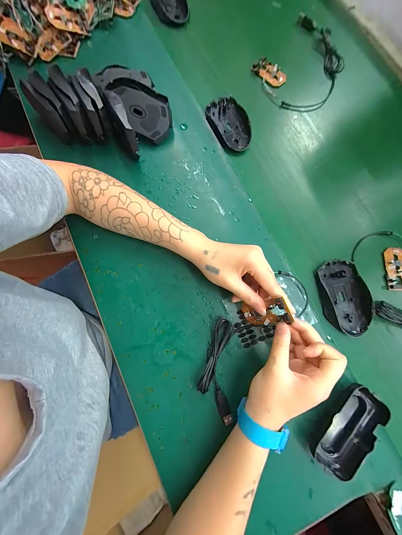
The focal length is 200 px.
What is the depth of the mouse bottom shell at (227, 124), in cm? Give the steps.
Endpoints: (214, 100), (244, 151)
Actual span ≈ 10.8 cm
Span in the image = √((244 − 214)² + (151 − 100)²) = 59 px
Distance = focal length × actual span ÷ span in the image = 200 × 10.8 ÷ 59 = 36.6 cm
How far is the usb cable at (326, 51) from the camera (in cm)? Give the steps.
Endpoints: (327, 28), (283, 109)
Actual span ≈ 18.1 cm
Span in the image = √((327 − 283)² + (109 − 28)²) = 92 px
Distance = focal length × actual span ÷ span in the image = 200 × 18.1 ÷ 92 = 39.3 cm
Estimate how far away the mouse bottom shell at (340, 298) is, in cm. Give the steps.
Endpoints: (336, 259), (355, 337)
Actual span ≈ 12.3 cm
Span in the image = √((355 − 336)² + (337 − 259)²) = 80 px
Distance = focal length × actual span ÷ span in the image = 200 × 12.3 ÷ 80 = 30.8 cm
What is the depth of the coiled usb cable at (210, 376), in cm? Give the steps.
Endpoints: (246, 323), (224, 424)
Actual span ≈ 14.6 cm
Span in the image = √((246 − 224)² + (424 − 323)²) = 103 px
Distance = focal length × actual span ÷ span in the image = 200 × 14.6 ÷ 103 = 28.3 cm
